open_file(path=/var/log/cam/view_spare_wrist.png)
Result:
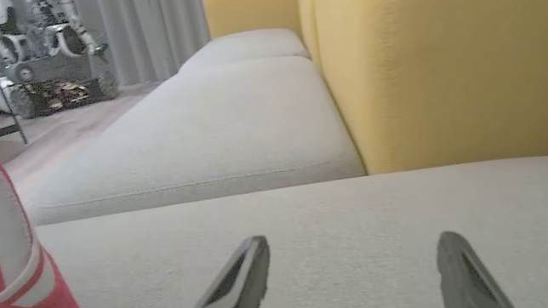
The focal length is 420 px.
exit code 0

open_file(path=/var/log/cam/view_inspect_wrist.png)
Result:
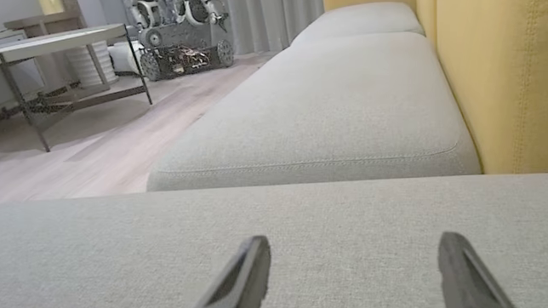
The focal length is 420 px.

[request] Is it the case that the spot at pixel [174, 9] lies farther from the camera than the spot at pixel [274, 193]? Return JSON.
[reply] {"result": true}
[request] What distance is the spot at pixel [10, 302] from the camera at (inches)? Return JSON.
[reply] {"result_in": 14.8}
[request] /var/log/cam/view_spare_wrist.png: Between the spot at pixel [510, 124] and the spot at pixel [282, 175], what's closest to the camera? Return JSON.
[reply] {"result": "spot at pixel [510, 124]"}
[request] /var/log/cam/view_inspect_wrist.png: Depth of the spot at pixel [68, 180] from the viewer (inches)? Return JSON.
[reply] {"result_in": 70.4}
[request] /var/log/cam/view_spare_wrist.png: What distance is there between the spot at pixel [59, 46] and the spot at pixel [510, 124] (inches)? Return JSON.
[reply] {"result_in": 137.1}
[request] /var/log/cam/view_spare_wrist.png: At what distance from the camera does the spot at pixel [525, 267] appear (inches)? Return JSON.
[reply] {"result_in": 11.4}
